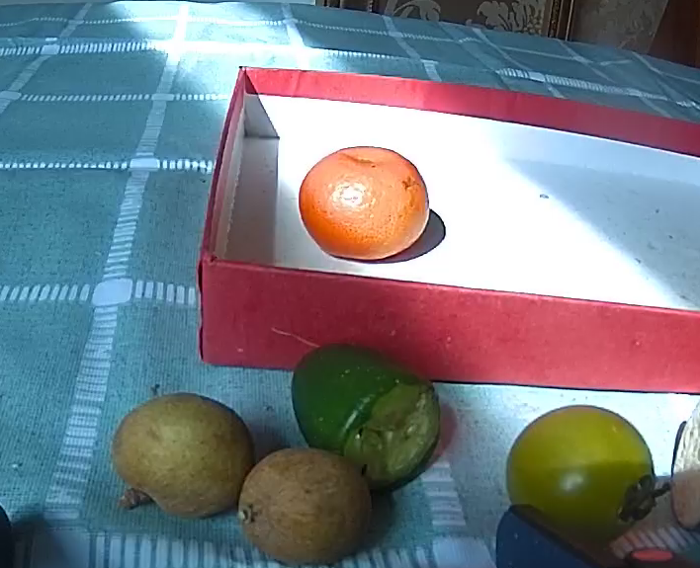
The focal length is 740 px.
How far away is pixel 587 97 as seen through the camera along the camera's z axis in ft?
1.687

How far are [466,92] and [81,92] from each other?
0.216 meters

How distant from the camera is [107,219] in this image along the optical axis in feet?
0.882

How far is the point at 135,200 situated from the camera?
284mm

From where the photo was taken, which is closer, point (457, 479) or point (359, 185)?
point (457, 479)

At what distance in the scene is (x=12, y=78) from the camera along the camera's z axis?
16.25 inches

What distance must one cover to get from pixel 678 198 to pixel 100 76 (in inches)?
13.40

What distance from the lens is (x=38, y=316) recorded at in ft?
0.695

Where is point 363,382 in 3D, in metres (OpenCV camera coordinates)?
(0.003, 0.022, 0.165)

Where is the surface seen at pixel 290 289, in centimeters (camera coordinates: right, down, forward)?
(-1.5, 0.1, 18.7)

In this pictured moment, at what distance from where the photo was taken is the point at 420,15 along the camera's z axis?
922mm

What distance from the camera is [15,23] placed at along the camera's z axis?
540 mm

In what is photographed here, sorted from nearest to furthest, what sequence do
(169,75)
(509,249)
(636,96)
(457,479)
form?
(457,479) < (509,249) < (169,75) < (636,96)

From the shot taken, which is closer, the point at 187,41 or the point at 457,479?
the point at 457,479

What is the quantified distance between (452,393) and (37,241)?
156 mm

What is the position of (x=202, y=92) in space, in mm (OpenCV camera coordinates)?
(-84, -113, 415)

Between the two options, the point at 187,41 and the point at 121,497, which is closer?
the point at 121,497

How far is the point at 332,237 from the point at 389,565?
0.400 feet

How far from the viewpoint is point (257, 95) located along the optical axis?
34.3 cm

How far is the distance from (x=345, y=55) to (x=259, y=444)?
39.2 centimetres

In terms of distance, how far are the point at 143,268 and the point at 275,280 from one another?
7.6 centimetres

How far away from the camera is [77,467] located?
163mm

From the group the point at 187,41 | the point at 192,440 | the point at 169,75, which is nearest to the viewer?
the point at 192,440
